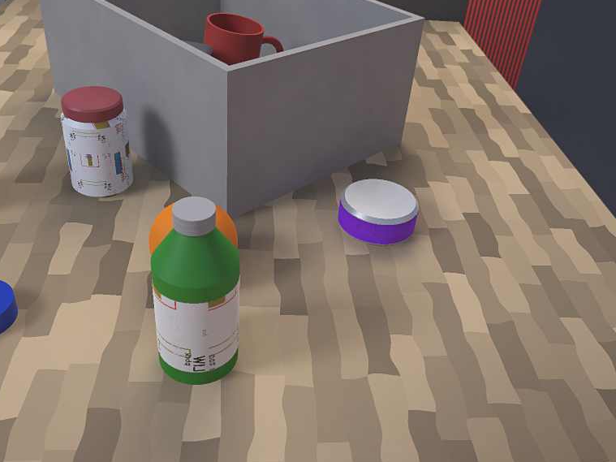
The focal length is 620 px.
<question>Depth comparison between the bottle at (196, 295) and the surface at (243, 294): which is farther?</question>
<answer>surface at (243, 294)</answer>
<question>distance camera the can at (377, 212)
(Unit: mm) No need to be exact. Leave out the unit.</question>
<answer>647</answer>
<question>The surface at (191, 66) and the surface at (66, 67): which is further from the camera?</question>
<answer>surface at (66, 67)</answer>
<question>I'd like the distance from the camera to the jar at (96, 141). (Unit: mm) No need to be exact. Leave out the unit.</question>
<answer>641</answer>
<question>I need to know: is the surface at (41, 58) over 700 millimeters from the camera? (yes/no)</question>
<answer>Yes.</answer>
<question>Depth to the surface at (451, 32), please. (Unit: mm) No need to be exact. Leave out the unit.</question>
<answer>1245</answer>
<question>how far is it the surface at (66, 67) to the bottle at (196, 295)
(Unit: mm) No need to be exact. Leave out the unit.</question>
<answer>534</answer>
